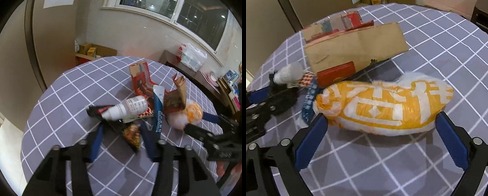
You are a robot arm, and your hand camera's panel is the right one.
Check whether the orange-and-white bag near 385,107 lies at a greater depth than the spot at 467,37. Nope
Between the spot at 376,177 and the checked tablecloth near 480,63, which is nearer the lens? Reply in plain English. It's the spot at 376,177.
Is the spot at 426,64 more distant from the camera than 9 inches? Nope
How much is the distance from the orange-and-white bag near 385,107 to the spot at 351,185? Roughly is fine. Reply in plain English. Best guess: 4 inches.
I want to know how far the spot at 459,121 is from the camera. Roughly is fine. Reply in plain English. That's 5 inches.
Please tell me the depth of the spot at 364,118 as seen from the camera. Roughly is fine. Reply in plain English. Depth: 4 inches.
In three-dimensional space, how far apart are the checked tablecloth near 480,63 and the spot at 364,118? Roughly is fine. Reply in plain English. I get 7 inches.
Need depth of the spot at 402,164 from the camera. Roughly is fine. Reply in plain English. It's about 5 inches away.
